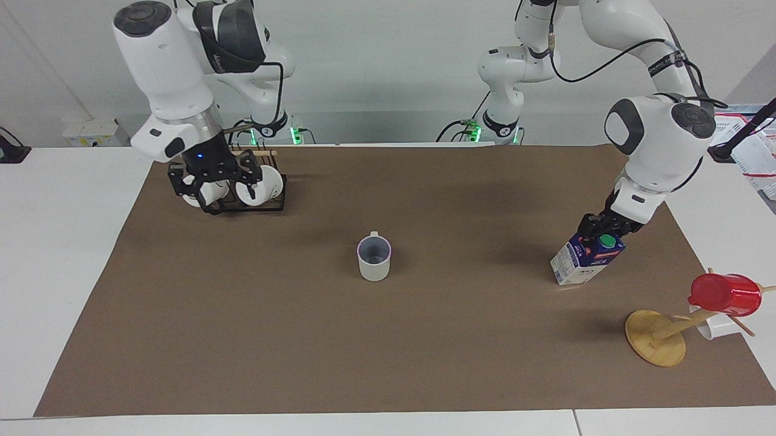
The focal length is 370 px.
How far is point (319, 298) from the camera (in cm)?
92.7
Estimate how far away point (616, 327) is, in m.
0.900
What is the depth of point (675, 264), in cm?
100.8
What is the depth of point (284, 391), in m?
0.803
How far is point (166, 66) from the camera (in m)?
0.476
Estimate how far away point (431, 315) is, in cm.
90.7
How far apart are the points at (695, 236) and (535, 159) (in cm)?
49.3
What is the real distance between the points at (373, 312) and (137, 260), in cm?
63.5
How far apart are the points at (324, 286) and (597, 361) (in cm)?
66.8
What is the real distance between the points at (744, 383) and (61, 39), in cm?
249.1
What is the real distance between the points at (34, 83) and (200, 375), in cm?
173.1
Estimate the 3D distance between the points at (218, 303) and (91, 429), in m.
0.327
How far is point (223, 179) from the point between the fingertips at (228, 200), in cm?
6.5
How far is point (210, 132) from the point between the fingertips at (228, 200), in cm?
18.4
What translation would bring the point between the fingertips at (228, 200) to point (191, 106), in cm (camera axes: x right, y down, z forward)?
3.1, -12.4, -19.3
